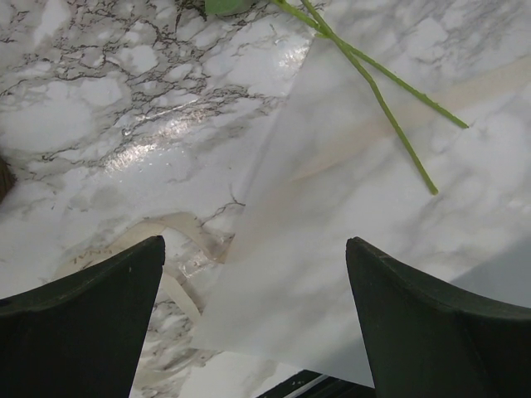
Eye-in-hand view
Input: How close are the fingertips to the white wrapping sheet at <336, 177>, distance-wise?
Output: 0.196 meters
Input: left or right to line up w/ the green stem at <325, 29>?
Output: Right
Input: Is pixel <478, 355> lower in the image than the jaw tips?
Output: Yes
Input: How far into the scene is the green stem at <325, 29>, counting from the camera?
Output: 0.290 meters
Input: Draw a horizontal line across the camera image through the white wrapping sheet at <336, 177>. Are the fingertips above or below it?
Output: Below
